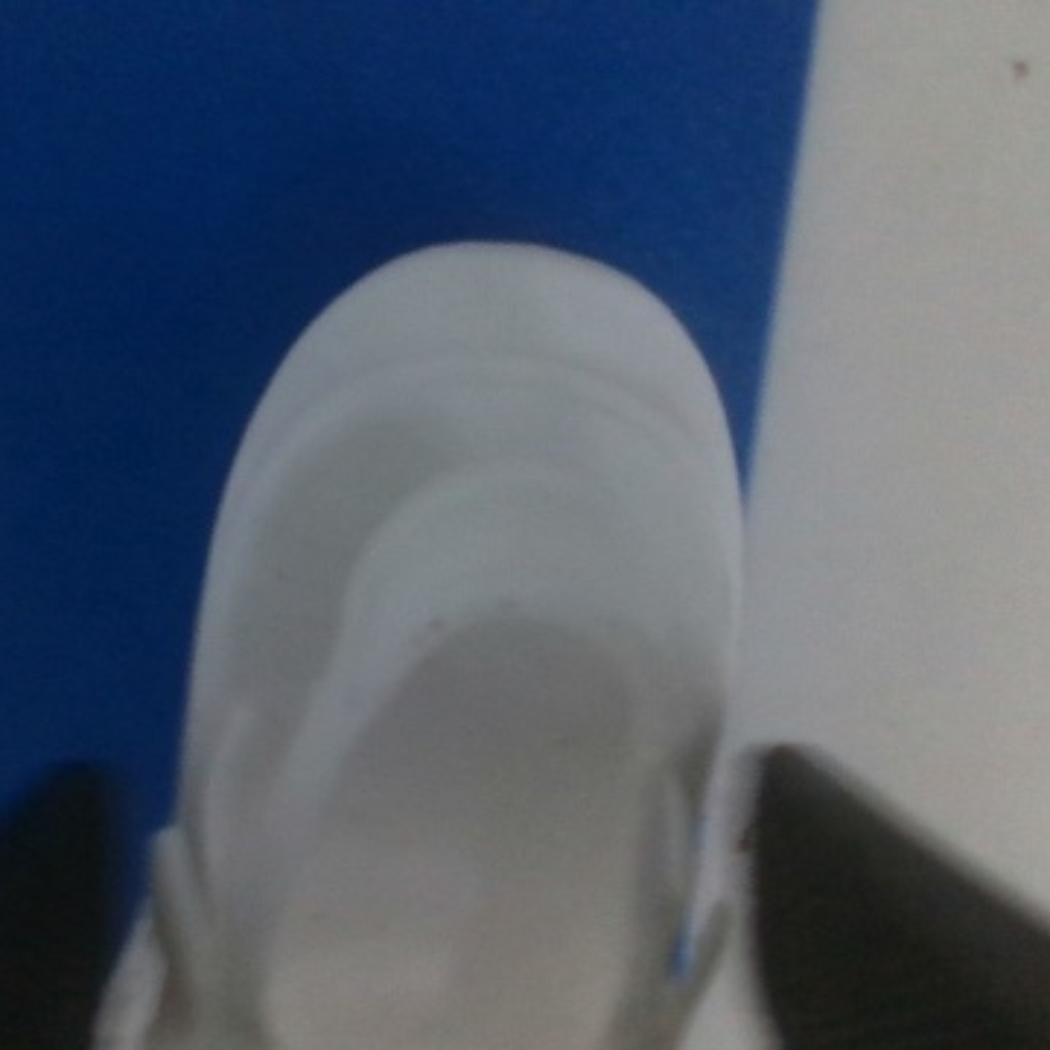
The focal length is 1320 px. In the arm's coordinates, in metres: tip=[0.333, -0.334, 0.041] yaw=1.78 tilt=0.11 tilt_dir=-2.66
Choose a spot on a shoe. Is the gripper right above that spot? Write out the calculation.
Shoe: pixel (471, 555)
Spot straight below the gripper: (440, 848)
Offset right in the image ≈ 0.003 m
Offset up in the image ≈ 0.026 m
Image right, in the arm's axes = (cos(yaw), sin(yaw)) = (cos(1.78), sin(1.78)) = (-0.208, 0.978)
Image up, in the arm's axes = (-sin(yaw), cos(yaw)) = (-0.978, -0.208)
Move = offset right · image right + offset up · image up = 0.003 · (-0.208, 0.978) + 0.026 · (-0.978, -0.208) = (-0.026, -0.002) m
New position = tip + move = (0.333, -0.334) + (-0.026, -0.002) = (0.307, -0.336) m
Length of the move = √((-0.026)² + (-0.002)²) = 0.026 m
Lined up (within 0.02 m)? 0.026 ≥ 0.02, so no
